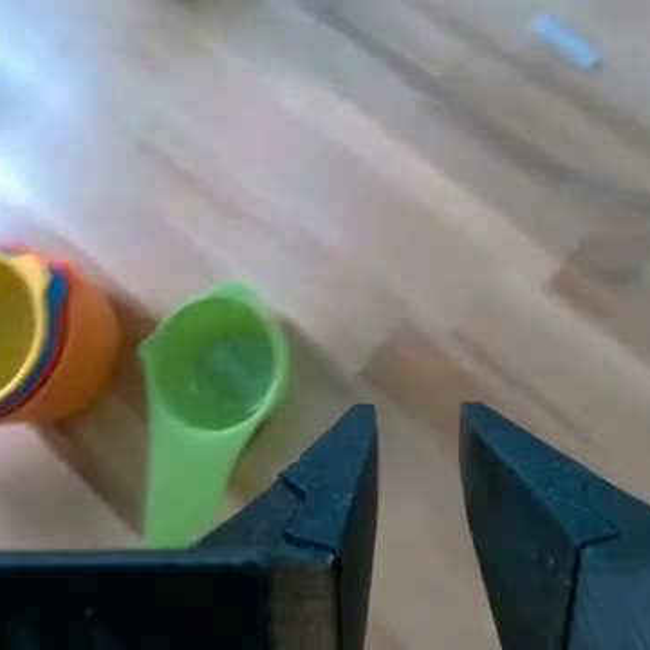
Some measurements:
Prompt: Which direction in the picture, right or left, would the green cup at 215,352 travel if it were pushed directly toward the gripper? Answer in JSON.
Response: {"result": "right"}

Prompt: When the green cup at 215,352 is dragged toward the photo's centre, which side of it leads, right or left? Answer in JSON.
Response: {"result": "right"}

